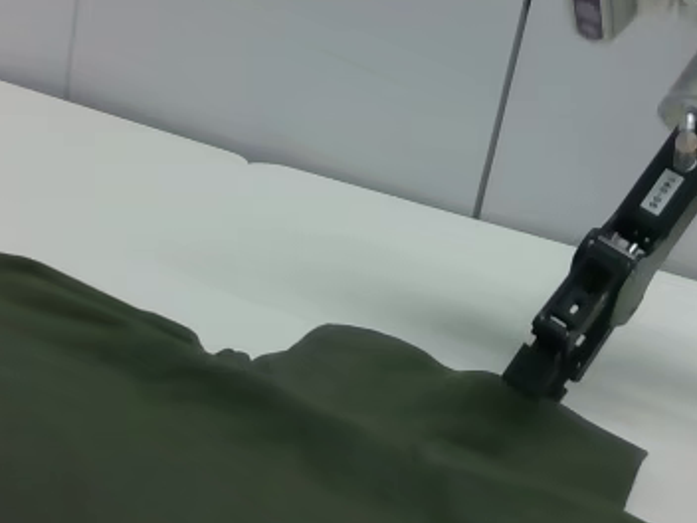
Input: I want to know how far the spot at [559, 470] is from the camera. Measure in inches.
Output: 21 inches
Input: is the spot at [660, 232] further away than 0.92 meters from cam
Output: no
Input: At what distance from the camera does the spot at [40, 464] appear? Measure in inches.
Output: 18 inches
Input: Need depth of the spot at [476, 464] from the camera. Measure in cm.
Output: 53 centimeters
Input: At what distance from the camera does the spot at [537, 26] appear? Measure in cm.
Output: 90 centimeters
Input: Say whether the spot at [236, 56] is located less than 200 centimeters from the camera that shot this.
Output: yes
